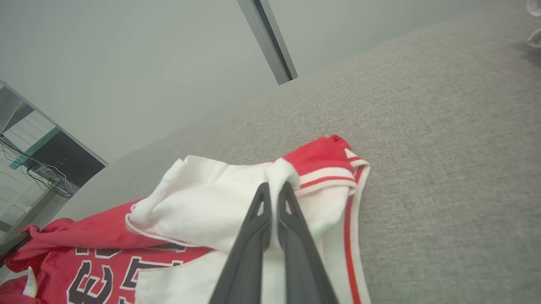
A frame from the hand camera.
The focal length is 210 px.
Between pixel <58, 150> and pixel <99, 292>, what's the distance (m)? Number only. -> 2.101
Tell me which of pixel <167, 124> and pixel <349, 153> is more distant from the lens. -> pixel <167, 124>
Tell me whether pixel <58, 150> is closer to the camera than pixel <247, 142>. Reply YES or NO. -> NO
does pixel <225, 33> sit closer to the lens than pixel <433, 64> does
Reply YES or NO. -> NO
